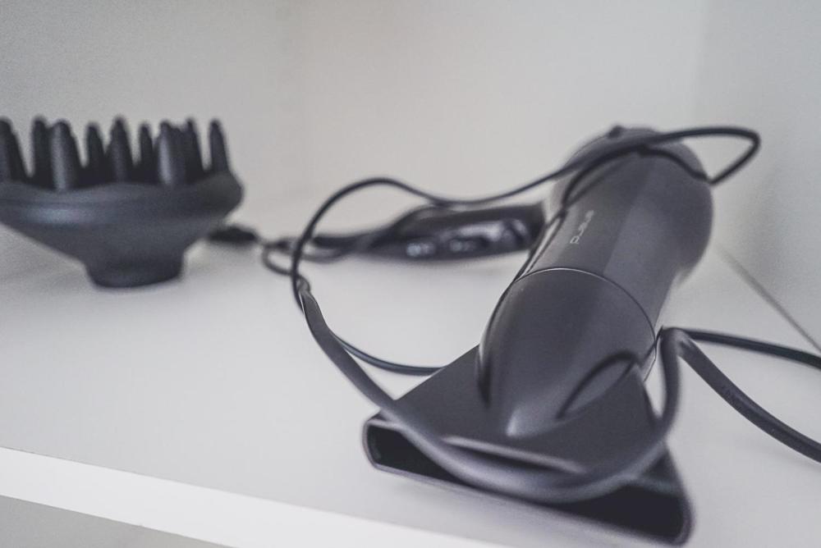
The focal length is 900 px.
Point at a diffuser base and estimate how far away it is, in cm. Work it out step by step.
Position in the image: (135, 274)
Endpoints: (89, 277), (181, 269)
Apparent span = √((181 - 89)² + (277 - 269)²) = 92 px
Actual span ≈ 5.8 cm
Distance = focal length × actual span / apparent span = 900 × 5.8 / 92 = 56.7 cm
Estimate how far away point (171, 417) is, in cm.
40.5
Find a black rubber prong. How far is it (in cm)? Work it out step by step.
Position in the image: (64, 157)
Endpoints: (61, 121), (67, 189)
Apparent span = √((67 - 61)² + (189 - 121)²) = 68 px
Actual span ≈ 3.9 cm
Distance = focal length × actual span / apparent span = 900 × 3.9 / 68 = 51.6 cm
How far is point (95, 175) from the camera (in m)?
0.533
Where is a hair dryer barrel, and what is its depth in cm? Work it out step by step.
Position in the image: (595, 285)
Endpoints: (502, 430), (684, 147)
Apparent span = √((684 - 502)² + (430 - 147)²) = 336 px
Actual span ≈ 14.1 cm
Distance = focal length × actual span / apparent span = 900 × 14.1 / 336 = 37.8 cm
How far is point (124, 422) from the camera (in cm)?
40.0
